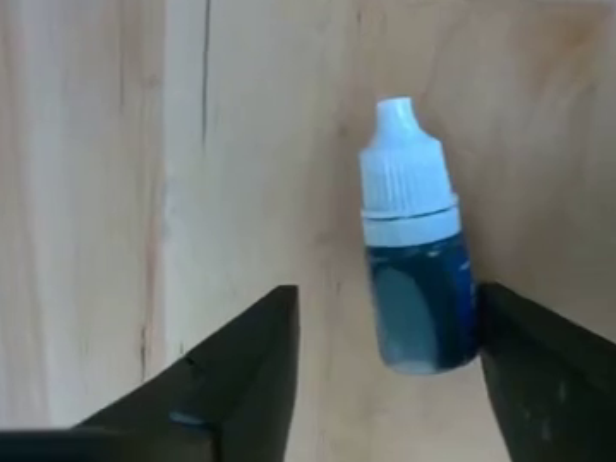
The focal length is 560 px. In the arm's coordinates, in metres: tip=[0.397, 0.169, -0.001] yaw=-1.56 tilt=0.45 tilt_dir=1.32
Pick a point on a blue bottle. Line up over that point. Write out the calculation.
Blue bottle: at (416, 255)
Spot straight below the gripper: (401, 317)
Offset right in the picture ≈ 0.006 m
Offset up in the picture ≈ 0.018 m
Picture right, in the arm's axes = (cos(yaw), sin(yaw)) = (cos(-1.56), sin(-1.56)) = (0.011, -1.000)
Picture up, in the arm's axes = (-sin(yaw), cos(yaw)) = (1.000, 0.011)
Move = offset right · picture right + offset up · picture up = 0.006 · (0.011, -1.000) + 0.018 · (1.000, 0.011) = (0.018, -0.006) m
Target = tip + move = (0.397, 0.169) + (0.018, -0.006) = (0.415, 0.163) m
Distance to move = √(0.018² + (-0.006)²) = 0.019 m
Already lined up (within 0.02 m)? 0.019 < 0.02, so yes
